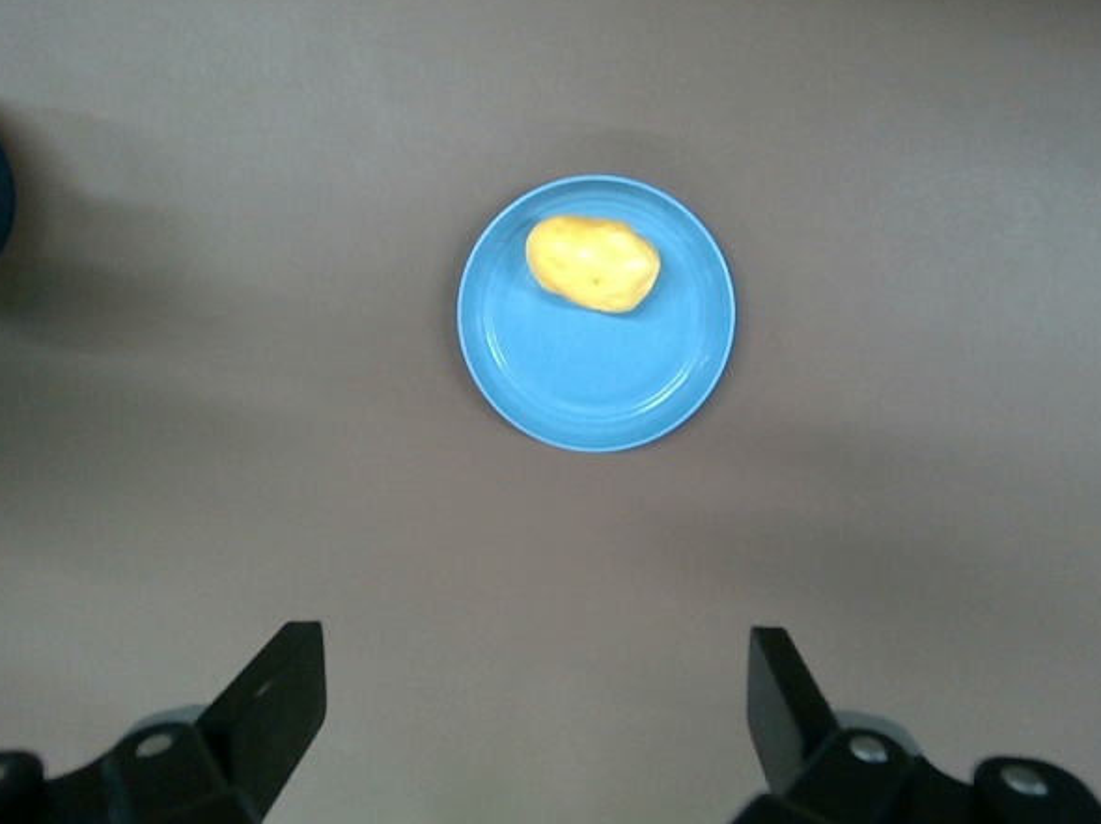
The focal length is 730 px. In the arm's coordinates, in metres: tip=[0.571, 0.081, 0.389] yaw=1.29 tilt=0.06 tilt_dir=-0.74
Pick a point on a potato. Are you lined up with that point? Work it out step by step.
Potato: pixel (596, 263)
Spot straight below the gripper: (584, 373)
Gap right in the image ≈ 0.010 m
Gap up in the image ≈ 0.081 m
Image right, in the arm's axes = (cos(yaw), sin(yaw)) = (cos(1.29), sin(1.29)) = (0.277, 0.961)
Image up, in the arm's axes = (-sin(yaw), cos(yaw)) = (-0.961, 0.277)
Move = gap right · image right + gap up · image up = 0.010 · (0.277, 0.961) + 0.081 · (-0.961, 0.277) = (-0.075, 0.032) m
Target = tip + move = (0.571, 0.081) + (-0.075, 0.032) = (0.496, 0.113) m
Distance to move = √((-0.075)² + 0.032²) = 0.082 m
Lined up (within 0.02 m)? 0.082 ≥ 0.02, so no
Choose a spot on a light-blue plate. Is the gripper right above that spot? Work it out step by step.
Light-blue plate: pixel (592, 381)
Spot straight below the gripper: (584, 373)
Gap right in the image ≈ 0.006 m
Gap up in the image ≈ -0.006 m
Image right, in the arm's axes = (cos(yaw), sin(yaw)) = (cos(1.29), sin(1.29)) = (0.277, 0.961)
Image up, in the arm's axes = (-sin(yaw), cos(yaw)) = (-0.961, 0.277)
Move = gap right · image right + gap up · image up = 0.006 · (0.277, 0.961) + (-0.006) · (-0.961, 0.277) = (0.007, 0.004) m
Target = tip + move = (0.571, 0.081) + (0.007, 0.004) = (0.578, 0.085) m
Distance to move = √(0.007² + 0.004²) = 0.008 m
Lined up (within 0.02 m)? 0.008 < 0.02, so yes
